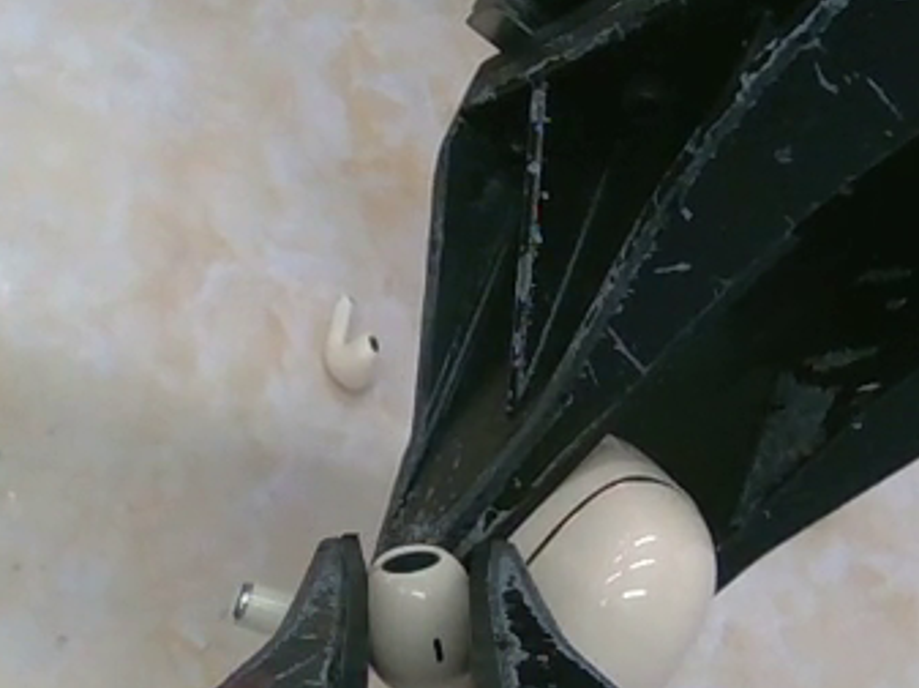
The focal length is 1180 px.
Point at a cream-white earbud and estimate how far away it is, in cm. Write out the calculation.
Position in the image: (350, 348)
Edge pixels: (350, 298), (350, 391)
Size in the image = 391 - 298 = 93 px
Physical size ≈ 3.1 cm
Distance = focal length * physical size / size in the image = 1180 * 3.1 / 93 = 39.3 cm
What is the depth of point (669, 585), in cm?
14.9
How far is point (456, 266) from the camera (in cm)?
18.0
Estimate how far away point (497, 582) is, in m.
0.125
